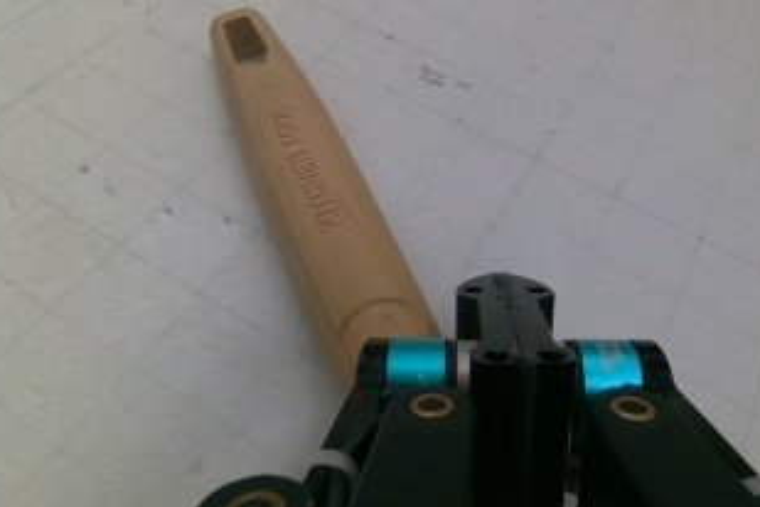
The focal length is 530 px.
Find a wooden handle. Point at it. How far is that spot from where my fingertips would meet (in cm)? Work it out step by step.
Where the fingertips would meet: at (496, 325), depth ≈ 11.2 cm
Wooden handle: at (355, 281), depth ≈ 9.6 cm
Forward = object depth - fingertip depth = 9.6 - 11.2 = -1.6 cm
Right of the fingertips ≈ -2.7 cm
Down from the fingertips ≈ -0.9 cm
Total distance = √(forward² + right² + down²) = √((-1.6)² + (-2.7)² + (-0.9)²) = 3.3 cm
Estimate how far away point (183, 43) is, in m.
0.153
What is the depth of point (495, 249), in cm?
12.9
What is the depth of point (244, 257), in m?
0.121
